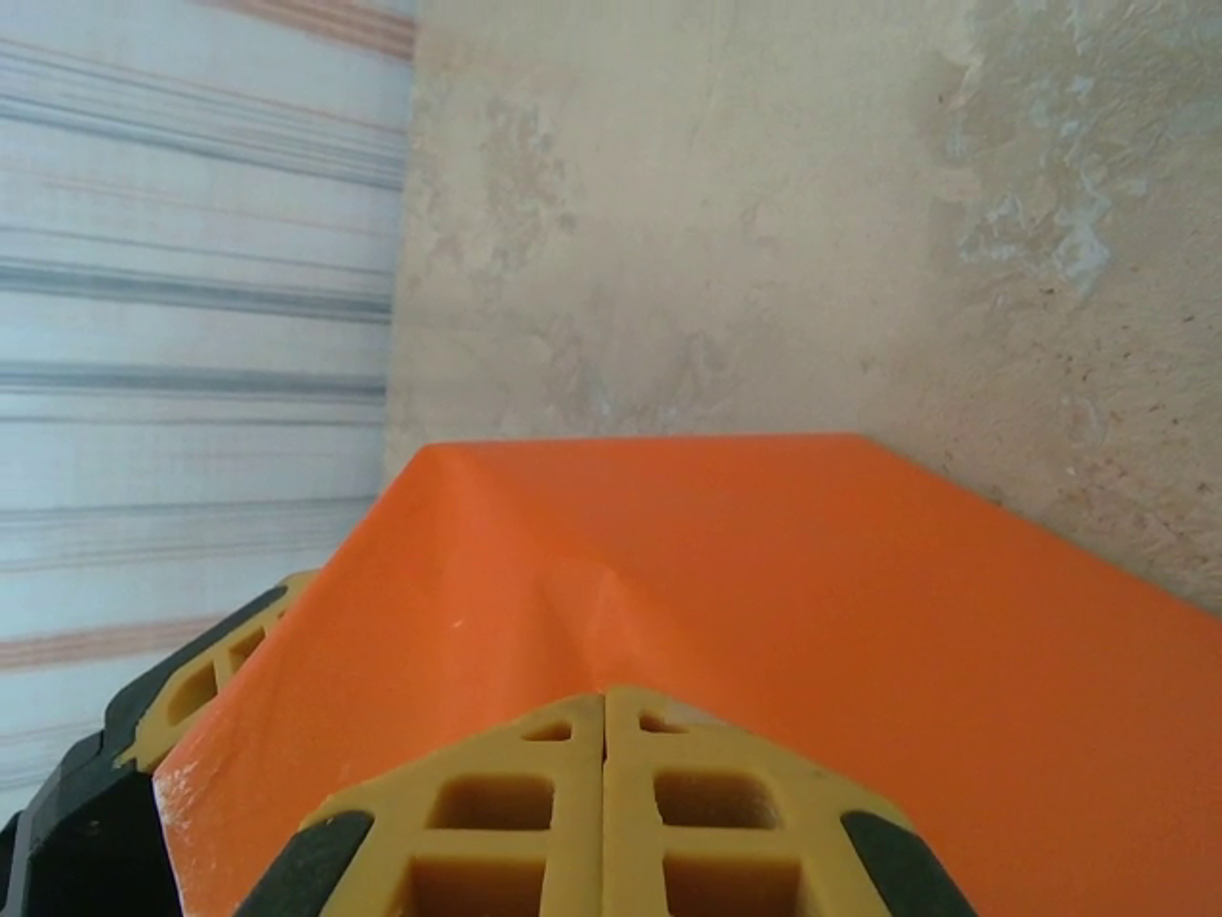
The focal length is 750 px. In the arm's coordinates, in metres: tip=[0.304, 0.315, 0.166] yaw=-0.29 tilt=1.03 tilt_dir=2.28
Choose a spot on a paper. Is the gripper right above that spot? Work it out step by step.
Paper: pixel (764, 574)
Where the gripper would land: (816, 675)
Error right in the picture: about -0.022 m
Error up in the picture: about 0.012 m
Picture right, in the arm's axes = (cos(yaw), sin(yaw)) = (cos(-0.29), sin(-0.29)) = (0.958, -0.286)
Picture up, in the arm's axes = (-sin(yaw), cos(yaw)) = (0.286, 0.958)
Move = error right * picture right + error up * picture up = -0.022 * (0.958, -0.286) + 0.012 * (0.286, 0.958) = (-0.018, 0.018) m
New position = tip + move = (0.304, 0.315) + (-0.018, 0.018) = (0.286, 0.333) m
Distance to move = sqrt((-0.018)^2 + 0.018^2) = 0.025 m
Lined up (within 0.02 m)? 0.025 >= 0.02, so no
